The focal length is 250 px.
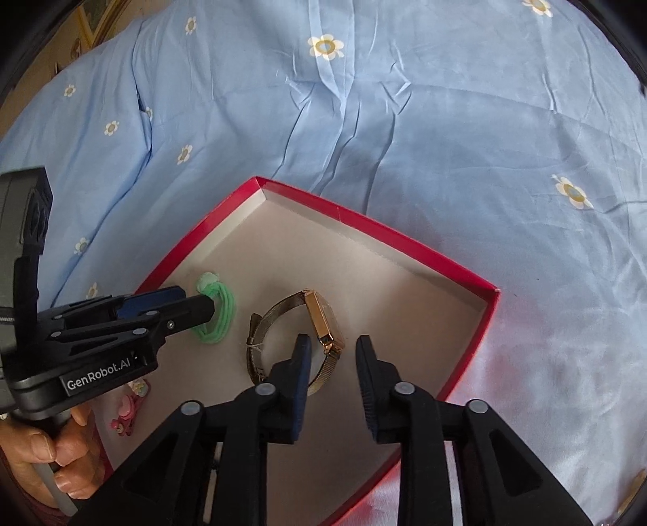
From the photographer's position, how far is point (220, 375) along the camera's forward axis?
0.463 ft

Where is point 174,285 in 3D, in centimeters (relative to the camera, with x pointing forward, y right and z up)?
(17.3, -12.4, -0.7)

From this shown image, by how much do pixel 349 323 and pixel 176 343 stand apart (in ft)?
0.43

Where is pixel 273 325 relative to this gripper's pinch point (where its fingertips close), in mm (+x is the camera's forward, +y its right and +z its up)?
(23, -36, 6)

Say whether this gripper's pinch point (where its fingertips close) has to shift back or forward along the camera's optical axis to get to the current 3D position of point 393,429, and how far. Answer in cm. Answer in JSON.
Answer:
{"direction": "back", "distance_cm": 6.8}

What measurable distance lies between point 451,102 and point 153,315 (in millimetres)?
332

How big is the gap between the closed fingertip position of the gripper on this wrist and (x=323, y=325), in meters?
0.01

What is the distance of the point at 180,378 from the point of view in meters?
0.14

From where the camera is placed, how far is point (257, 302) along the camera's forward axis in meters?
0.17

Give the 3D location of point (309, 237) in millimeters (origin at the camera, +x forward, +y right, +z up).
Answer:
(184, -15, 30)

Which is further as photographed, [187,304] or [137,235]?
[137,235]

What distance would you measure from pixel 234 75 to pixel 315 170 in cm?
25.2

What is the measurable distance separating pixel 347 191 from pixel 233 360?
16.4 centimetres

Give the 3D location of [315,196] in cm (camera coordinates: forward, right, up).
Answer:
(17.0, -1.0, 5.7)

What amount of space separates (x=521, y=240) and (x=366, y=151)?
17.0 cm

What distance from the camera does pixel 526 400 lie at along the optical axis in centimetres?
9.1

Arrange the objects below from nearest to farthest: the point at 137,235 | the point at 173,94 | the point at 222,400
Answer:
the point at 222,400 < the point at 137,235 < the point at 173,94

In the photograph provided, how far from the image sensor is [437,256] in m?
0.13

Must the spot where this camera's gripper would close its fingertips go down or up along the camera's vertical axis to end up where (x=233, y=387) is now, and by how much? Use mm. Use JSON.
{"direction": "down", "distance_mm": 32}

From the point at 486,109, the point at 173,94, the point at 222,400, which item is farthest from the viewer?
the point at 173,94

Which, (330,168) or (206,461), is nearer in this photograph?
(206,461)

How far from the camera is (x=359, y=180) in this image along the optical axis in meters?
0.21

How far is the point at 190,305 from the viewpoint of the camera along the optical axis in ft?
0.44

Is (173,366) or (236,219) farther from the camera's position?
(236,219)

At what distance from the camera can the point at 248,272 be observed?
0.18 meters

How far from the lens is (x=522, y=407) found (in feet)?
0.29

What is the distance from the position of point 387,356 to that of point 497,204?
0.458 feet
